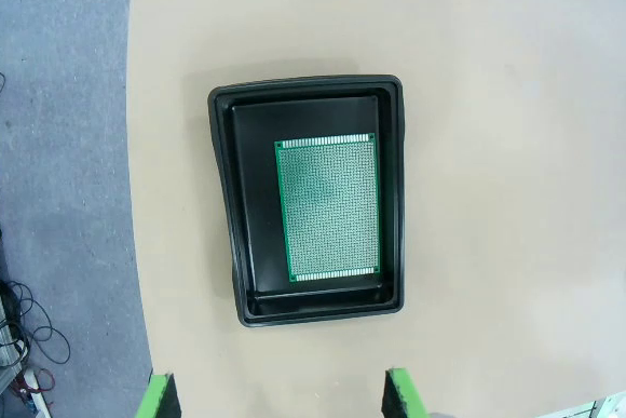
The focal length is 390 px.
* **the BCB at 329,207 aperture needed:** 0.079 m
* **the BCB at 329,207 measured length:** 0.119 m
